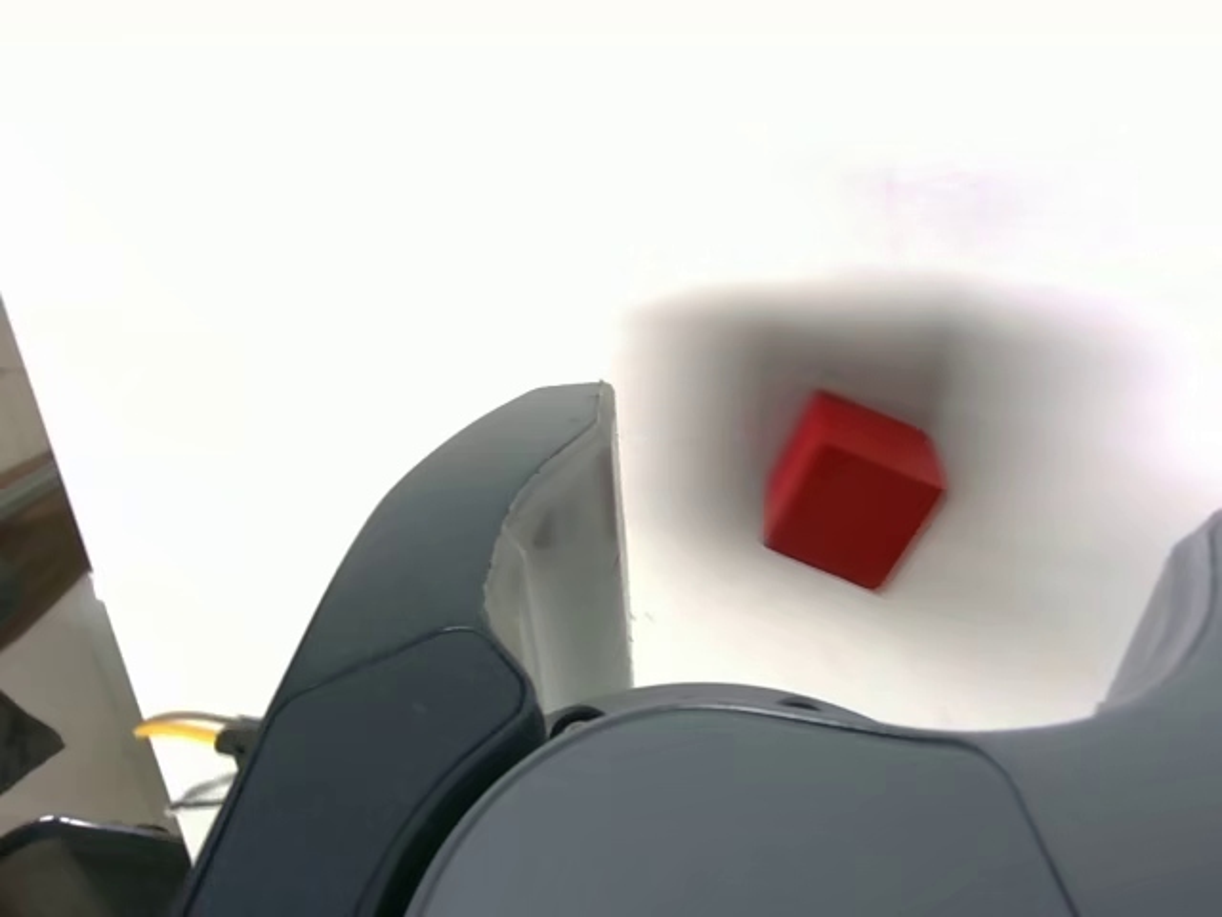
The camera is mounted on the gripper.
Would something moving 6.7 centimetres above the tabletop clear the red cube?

yes

